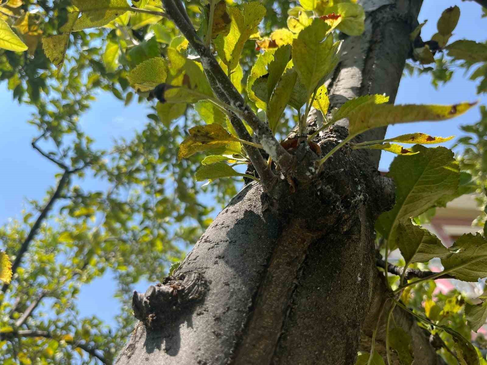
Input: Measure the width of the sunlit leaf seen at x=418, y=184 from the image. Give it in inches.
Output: approximately 1.6 inches
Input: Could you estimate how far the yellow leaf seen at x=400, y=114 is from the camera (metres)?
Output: approximately 0.266 metres
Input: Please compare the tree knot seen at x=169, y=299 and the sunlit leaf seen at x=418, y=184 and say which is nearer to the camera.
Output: the tree knot
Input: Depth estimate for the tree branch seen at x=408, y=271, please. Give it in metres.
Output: approximately 0.465 metres
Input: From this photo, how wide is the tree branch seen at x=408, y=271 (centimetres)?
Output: approximately 1.1 centimetres
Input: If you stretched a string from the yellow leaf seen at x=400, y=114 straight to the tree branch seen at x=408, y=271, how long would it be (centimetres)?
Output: approximately 23.9 centimetres
